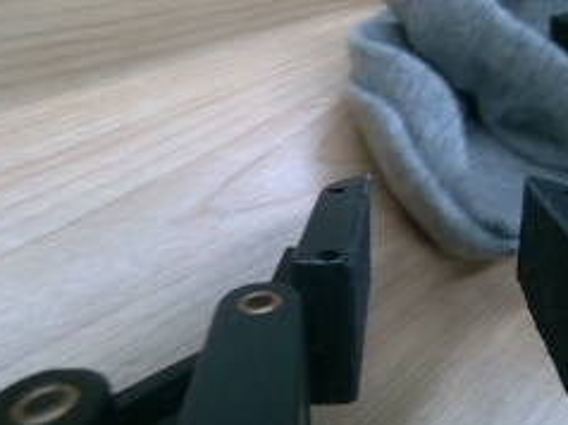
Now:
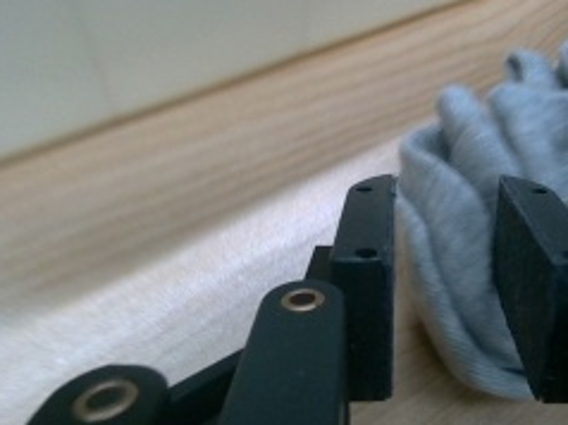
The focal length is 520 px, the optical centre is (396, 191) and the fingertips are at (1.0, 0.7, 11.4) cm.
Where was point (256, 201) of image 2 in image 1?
[209, 43]
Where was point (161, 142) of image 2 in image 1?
out of view
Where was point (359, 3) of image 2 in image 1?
out of view
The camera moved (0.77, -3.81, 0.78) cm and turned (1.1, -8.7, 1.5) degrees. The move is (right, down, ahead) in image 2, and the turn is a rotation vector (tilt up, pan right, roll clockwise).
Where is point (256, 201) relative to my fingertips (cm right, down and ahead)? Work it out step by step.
In image 1: (209, 43)
Lens distortion: small
Corrected for the turn = (209, 43) rotated by (-1.1, 8.7, -1.5) degrees = (291, 63)
Parallax in y = 63 - 201 = -138 px
Pixels from centre = 63 - 191 = -128 px
Depth = (focal length × move down - pixels from centre × move ahead) / parallax = (520 × (-3.81) - (-128) × 0.78) / (-138) = (-1981.2 - (-99.84)) / (-138) = -1881.36 / (-138) = 13.6 cm
Right of the camera = (x - centre x) × depth / focal length = (256 - 396) × 13.6 / 520 = -3.7 cm
Down from the camera = (y - centre y) × depth / focal length = (201 - 191) × 13.6 / 520 = 0.3 cm
From the fingertips = (right, down, depth) - fingertips = (-3.7, 0.3, 13.6) - (1.0, 0.7, 11.4) = (-4.7, -0.4, 2.2) cm
Between the fingers? no
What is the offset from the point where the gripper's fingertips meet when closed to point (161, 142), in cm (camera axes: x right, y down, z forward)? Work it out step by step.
In image 1: out of view, so can't triangulate
Depth by eye ≈ 14.0 cm
Right of the camera = (x - centre x) × depth / focal length = (161 - 396) × 14.0 / 520 = -6.3 cm
Down from the camera = (y - centre y) × depth / focal length = (142 - 191) × 14.0 / 520 = -1.3 cm
From the fingertips = (right, down, depth) - fingertips = (-6.3, -1.3, 14.0) - (1.0, 0.7, 11.4) = (-7.3, -2.0, 2.6) cm
Between the fingers? no
